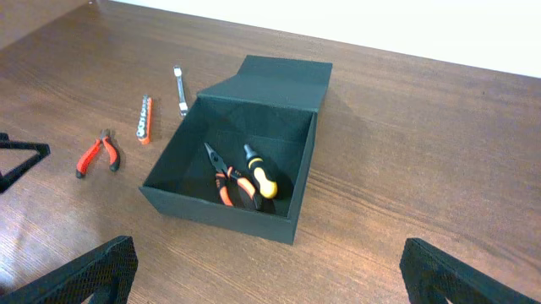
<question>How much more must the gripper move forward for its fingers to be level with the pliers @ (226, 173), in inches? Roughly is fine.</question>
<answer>12 inches.</answer>
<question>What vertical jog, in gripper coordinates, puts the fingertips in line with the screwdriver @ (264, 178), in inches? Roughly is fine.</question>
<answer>5 inches down.</answer>
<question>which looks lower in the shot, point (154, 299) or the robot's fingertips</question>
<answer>Point (154, 299).</answer>
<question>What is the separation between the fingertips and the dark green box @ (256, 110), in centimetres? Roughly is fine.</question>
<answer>36 centimetres.</answer>
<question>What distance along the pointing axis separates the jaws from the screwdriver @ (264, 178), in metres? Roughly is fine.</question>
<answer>0.28 metres.</answer>
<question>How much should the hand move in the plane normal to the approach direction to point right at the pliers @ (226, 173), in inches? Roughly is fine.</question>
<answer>3 inches left, then 6 inches down.</answer>
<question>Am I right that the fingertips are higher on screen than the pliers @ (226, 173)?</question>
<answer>No.</answer>
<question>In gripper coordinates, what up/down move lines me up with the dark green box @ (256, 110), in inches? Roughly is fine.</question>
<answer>2 inches down.</answer>
